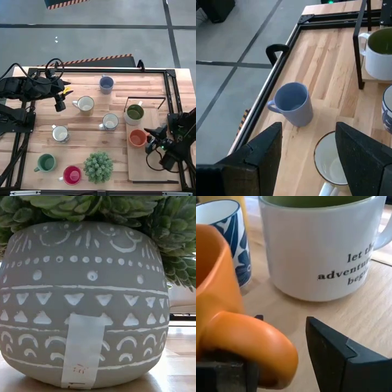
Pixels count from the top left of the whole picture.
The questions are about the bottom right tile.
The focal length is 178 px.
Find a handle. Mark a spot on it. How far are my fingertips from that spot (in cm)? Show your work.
Where the fingertips would meet: at (286, 324), depth ≈ 10.9 cm
Handle: at (254, 345), depth ≈ 5.8 cm
Ahead = object depth - fingertip depth = 5.8 - 10.9 = -5.1 cm
Right of the fingertips ≈ -1.5 cm
Down from the fingertips ≈ -0.2 cm
Distance = sqrt(ahead^2 + right^2 + down^2) = sqrt((-5.1)^2 + (-1.5)^2 + (-0.2)^2) = 5.3 cm
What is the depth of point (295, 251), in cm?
13.3
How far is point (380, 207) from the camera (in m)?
0.118
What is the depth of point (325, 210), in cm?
10.7
